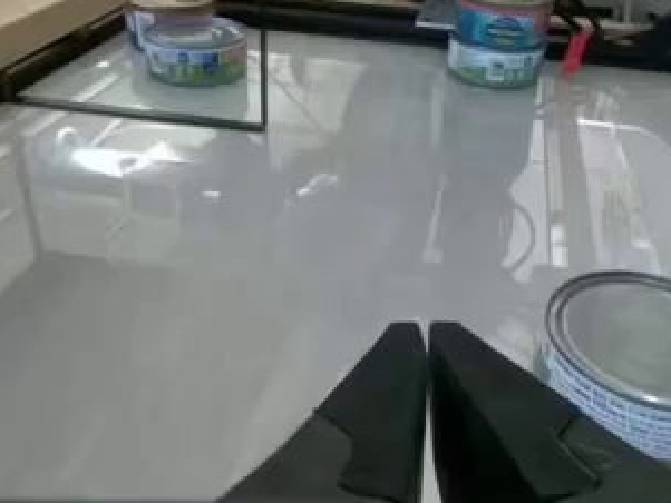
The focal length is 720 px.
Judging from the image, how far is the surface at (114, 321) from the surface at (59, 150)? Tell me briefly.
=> Just about 0.197 m.
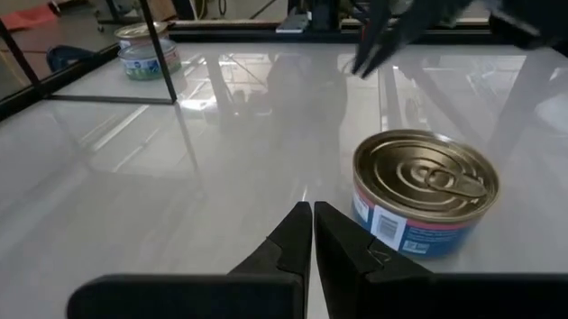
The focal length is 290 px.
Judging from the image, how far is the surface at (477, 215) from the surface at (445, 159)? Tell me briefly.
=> Just about 0.044 m.
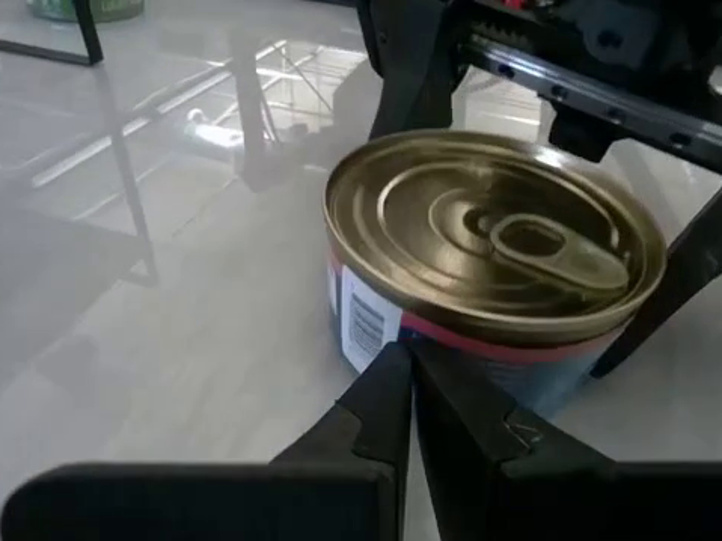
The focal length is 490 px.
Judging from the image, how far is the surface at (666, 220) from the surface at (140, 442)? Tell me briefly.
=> Just about 0.223 m.
